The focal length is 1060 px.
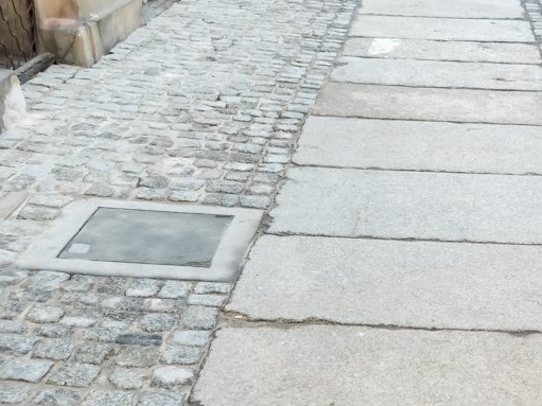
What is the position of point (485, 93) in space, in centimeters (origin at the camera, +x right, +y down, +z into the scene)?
(143, -74, 702)

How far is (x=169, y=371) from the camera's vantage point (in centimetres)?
376

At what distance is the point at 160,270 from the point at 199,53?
3845mm

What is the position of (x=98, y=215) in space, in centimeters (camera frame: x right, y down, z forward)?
(-77, 6, 510)

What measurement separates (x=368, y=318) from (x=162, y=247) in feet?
3.63

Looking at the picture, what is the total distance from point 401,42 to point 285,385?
527 centimetres

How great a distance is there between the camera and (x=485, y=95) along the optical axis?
6.97m

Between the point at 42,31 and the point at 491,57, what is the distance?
3.21 metres

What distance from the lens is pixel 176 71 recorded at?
24.9 ft

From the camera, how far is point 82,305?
424 centimetres

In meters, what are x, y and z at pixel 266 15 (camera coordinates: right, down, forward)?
(-0.02, -1.65, 9.50)

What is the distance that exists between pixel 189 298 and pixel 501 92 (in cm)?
350

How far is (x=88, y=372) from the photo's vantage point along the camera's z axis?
3.76 meters

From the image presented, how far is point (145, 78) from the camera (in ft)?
24.3

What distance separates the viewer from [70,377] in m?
3.72

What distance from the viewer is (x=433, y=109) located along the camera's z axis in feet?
22.0

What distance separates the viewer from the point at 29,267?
180 inches
